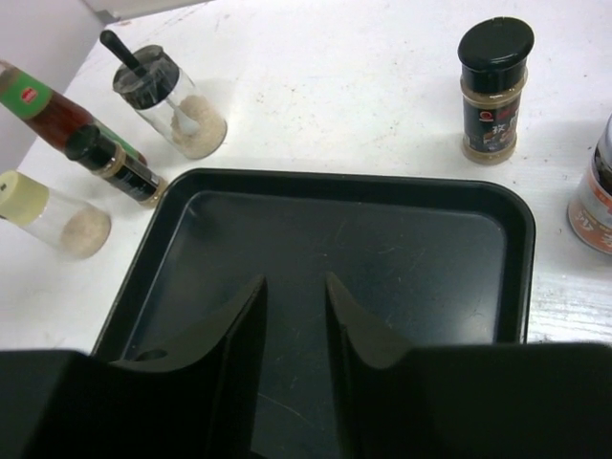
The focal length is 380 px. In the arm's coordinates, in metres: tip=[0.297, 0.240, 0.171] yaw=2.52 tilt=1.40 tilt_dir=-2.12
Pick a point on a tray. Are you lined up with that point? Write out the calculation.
Tray: pixel (382, 258)
Spot straight below the gripper: (381, 353)
Error right in the picture ≈ 0.010 m
Error up in the picture ≈ 0.072 m
Picture right, in the arm's axes = (cos(yaw), sin(yaw)) = (cos(2.52), sin(2.52)) = (-0.813, 0.582)
Picture up, in the arm's axes = (-sin(yaw), cos(yaw)) = (-0.582, -0.813)
Move = error right · picture right + error up · picture up = 0.010 · (-0.813, 0.582) + 0.072 · (-0.582, -0.813) = (-0.050, -0.053) m
New position = tip + move = (0.297, 0.240) + (-0.050, -0.053) = (0.247, 0.187) m
Distance to move = √((-0.050)² + (-0.053)²) = 0.073 m
Lined up (within 0.02 m)? 0.073 ≥ 0.02, so no
